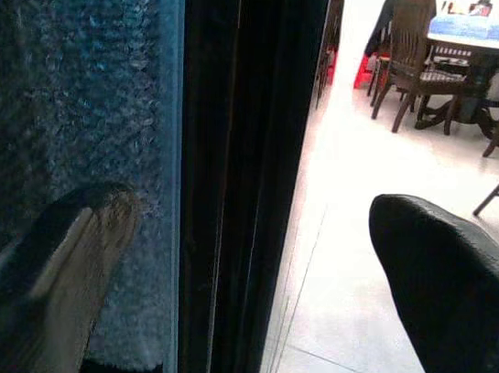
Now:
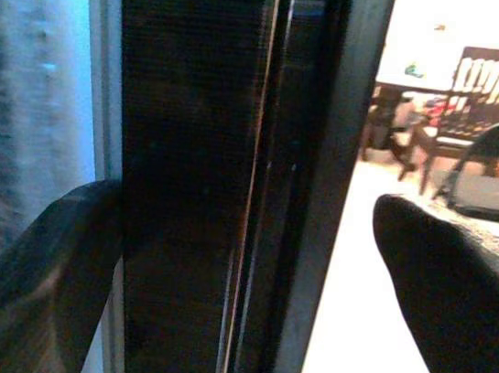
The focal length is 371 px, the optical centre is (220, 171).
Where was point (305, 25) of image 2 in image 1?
out of view
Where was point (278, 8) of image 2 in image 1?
out of view
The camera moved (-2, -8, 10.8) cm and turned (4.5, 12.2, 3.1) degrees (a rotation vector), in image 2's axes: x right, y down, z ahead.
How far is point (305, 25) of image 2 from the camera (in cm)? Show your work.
Same point in image 1: out of view, so can't triangulate
Depth by eye ≈ 7.4 cm
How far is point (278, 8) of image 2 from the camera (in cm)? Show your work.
Same point in image 1: out of view, so can't triangulate
Depth by eye ≈ 7.2 cm
